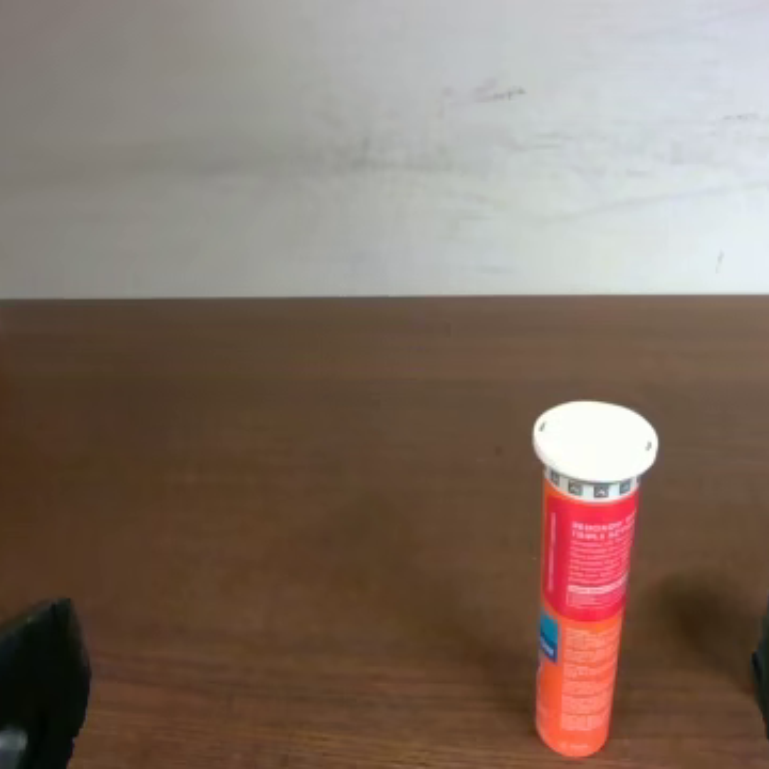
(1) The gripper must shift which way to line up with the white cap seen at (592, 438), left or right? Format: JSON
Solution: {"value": "right"}
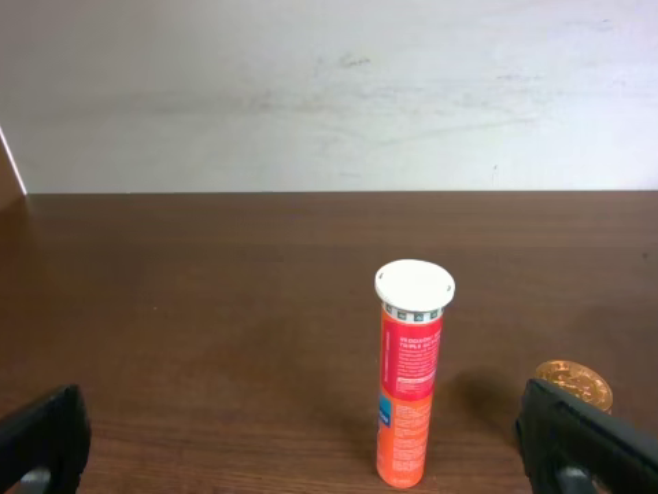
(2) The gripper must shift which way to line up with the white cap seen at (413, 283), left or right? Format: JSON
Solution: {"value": "right"}
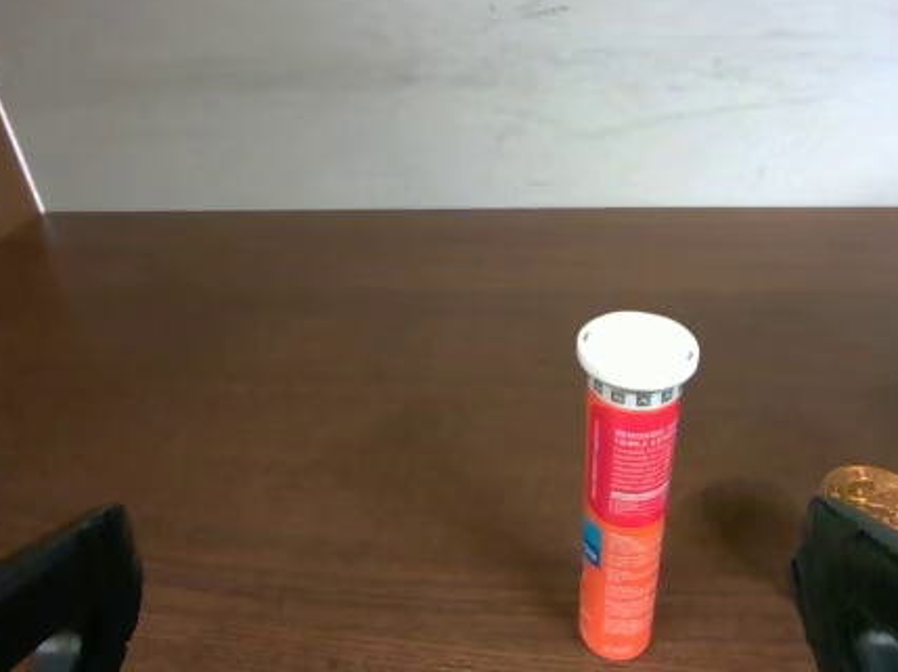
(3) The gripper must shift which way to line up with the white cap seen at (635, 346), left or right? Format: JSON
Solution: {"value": "right"}
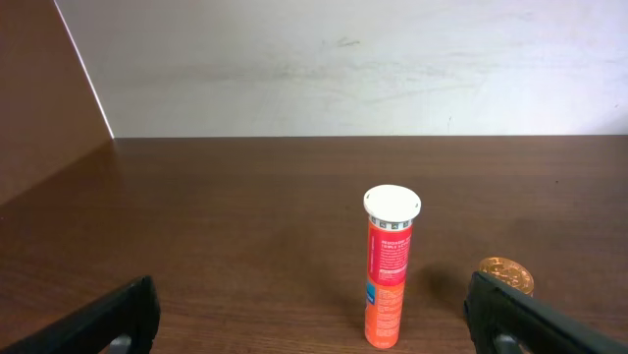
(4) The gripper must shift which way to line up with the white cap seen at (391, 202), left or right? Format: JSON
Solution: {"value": "right"}
